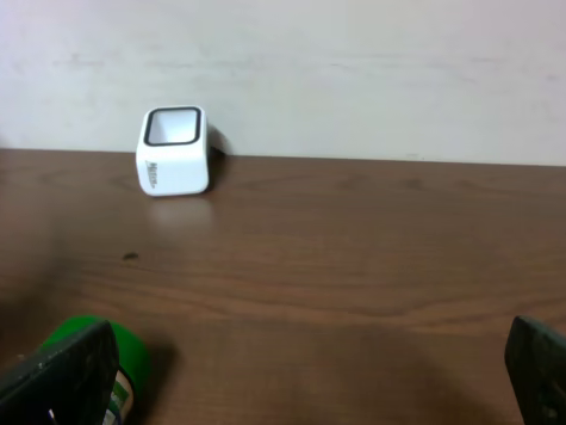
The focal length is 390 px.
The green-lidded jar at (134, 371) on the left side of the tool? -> Yes
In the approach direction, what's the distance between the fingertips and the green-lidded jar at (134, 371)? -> 10.5 cm
